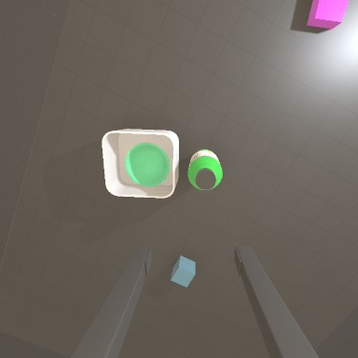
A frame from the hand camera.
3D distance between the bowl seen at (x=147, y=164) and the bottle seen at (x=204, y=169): 0.149 metres
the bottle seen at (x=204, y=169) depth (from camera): 0.298 metres
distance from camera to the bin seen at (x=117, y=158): 0.404 metres
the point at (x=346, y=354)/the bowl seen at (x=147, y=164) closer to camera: the bowl seen at (x=147, y=164)
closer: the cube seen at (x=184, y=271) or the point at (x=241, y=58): the point at (x=241, y=58)
